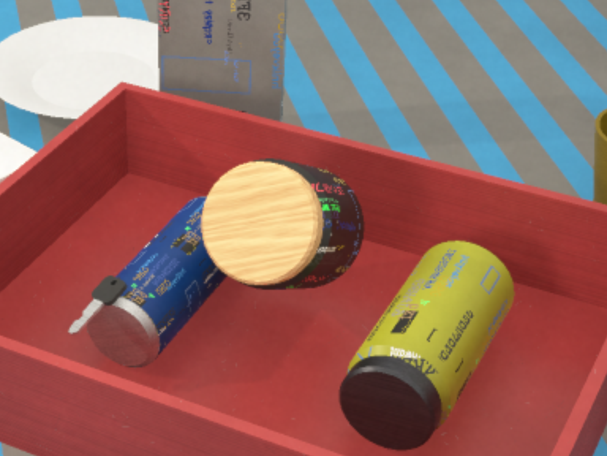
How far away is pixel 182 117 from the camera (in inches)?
40.34

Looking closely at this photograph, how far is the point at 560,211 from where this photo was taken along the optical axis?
0.935 meters

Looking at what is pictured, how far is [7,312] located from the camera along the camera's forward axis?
3.029 feet

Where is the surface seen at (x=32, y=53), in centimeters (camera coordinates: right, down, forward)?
(-23.3, -15.1, 121.4)

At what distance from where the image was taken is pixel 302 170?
0.864 m

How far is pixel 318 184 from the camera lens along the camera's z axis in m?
0.861

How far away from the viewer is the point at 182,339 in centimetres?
90.9

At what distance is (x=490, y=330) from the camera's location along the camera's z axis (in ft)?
2.856

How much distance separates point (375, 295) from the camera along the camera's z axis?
3.143 ft

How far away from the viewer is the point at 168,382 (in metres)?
0.873
